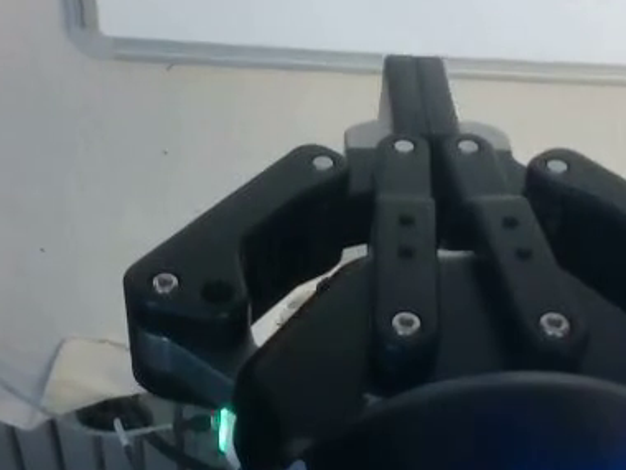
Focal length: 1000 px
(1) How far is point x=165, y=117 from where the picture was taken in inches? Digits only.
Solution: 26.5
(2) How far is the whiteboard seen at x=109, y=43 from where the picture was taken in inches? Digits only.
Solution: 24.6
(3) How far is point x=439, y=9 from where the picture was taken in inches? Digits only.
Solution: 23.7
